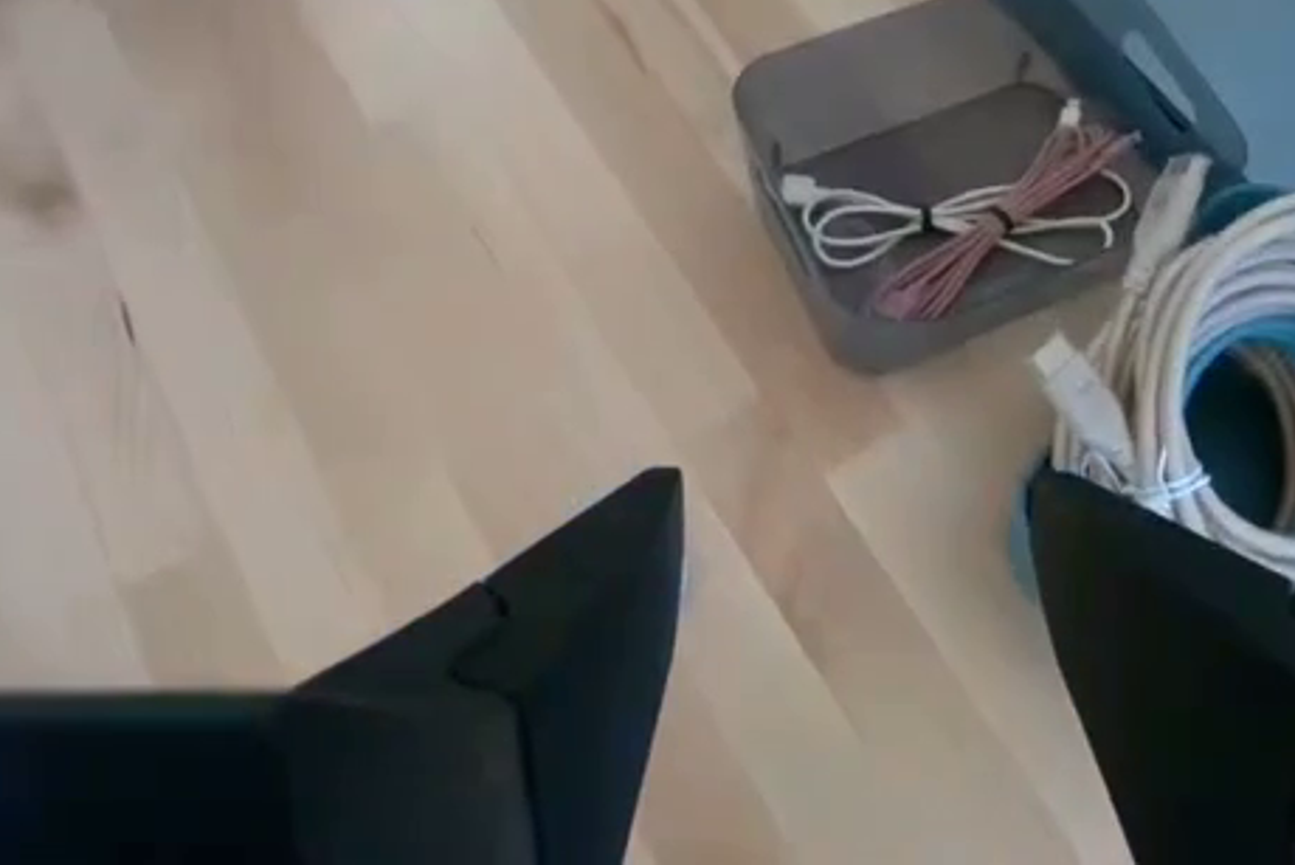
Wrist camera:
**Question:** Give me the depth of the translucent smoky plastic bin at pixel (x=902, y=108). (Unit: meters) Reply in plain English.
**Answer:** The distance between the lens and the translucent smoky plastic bin at pixel (x=902, y=108) is 0.485 m.

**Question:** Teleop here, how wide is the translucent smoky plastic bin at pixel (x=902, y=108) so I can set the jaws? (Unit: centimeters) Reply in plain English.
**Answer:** The physical width of the translucent smoky plastic bin at pixel (x=902, y=108) comes out to 21.4 cm.

